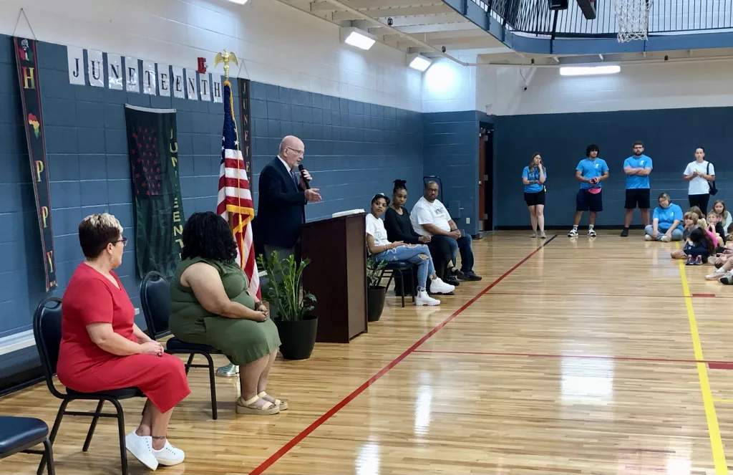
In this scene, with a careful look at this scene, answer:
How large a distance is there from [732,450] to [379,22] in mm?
7278

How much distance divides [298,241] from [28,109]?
6.83 feet

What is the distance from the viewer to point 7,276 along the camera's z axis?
4852 millimetres

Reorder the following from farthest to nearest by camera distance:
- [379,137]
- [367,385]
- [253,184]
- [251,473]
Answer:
[379,137] → [253,184] → [367,385] → [251,473]

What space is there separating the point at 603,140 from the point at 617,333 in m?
9.22

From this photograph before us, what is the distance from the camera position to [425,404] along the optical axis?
4285 millimetres

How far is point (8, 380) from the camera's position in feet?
15.6

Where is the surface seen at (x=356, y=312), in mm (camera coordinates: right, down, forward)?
(-82, 592, 6012)

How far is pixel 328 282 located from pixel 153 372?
8.44 ft

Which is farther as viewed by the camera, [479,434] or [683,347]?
[683,347]

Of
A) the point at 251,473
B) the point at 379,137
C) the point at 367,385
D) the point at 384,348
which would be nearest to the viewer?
the point at 251,473

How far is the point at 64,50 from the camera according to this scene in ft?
17.3

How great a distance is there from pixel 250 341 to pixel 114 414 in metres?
0.79

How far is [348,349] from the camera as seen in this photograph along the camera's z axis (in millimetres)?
5664

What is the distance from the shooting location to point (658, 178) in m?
14.3

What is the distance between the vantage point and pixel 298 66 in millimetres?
8656

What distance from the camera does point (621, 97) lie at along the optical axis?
47.1 ft

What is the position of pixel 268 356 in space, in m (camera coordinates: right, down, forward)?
(-0.53, 0.64, 4.12)

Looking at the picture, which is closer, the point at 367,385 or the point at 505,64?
the point at 367,385

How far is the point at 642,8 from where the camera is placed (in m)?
11.7

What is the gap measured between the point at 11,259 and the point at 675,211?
1043 cm

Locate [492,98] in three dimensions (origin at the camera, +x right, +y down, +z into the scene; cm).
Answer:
(237, -261, 1435)
